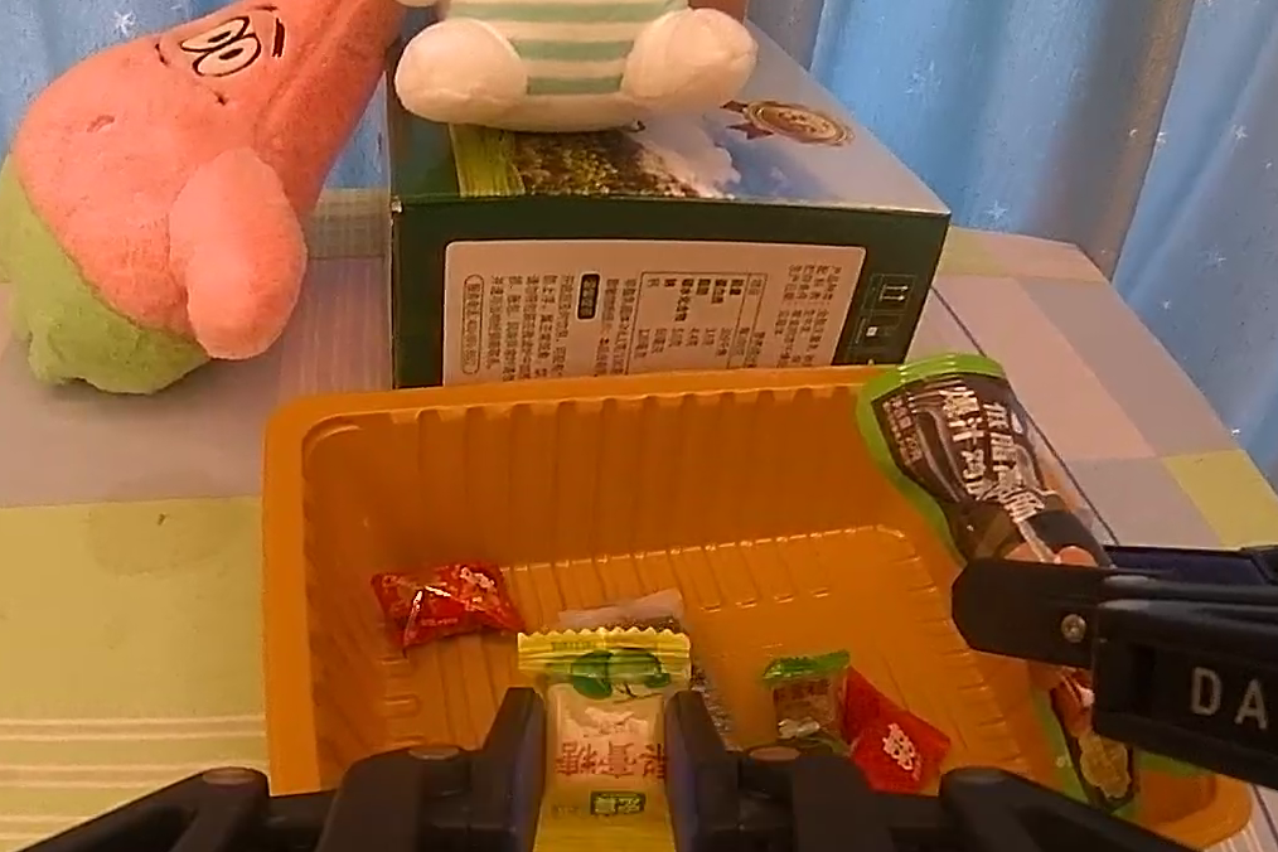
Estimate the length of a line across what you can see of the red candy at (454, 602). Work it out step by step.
Actual size: about 4.4 cm
Endpoints: (381, 613), (509, 594)
Size in pixels = sqrt((509 - 381)^2 + (613 - 594)^2) = 129 px
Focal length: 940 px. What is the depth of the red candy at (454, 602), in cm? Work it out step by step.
Depth = focal length * actual size / size in pixels = 940 * 4.4 / 129 = 32.1 cm
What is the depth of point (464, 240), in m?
0.296
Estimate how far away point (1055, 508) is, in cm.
18.9
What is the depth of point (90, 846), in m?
0.075
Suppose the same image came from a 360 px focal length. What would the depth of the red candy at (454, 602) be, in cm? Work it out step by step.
Depth = focal length * actual size / size in pixels = 360 * 4.4 / 129 = 12.3 cm
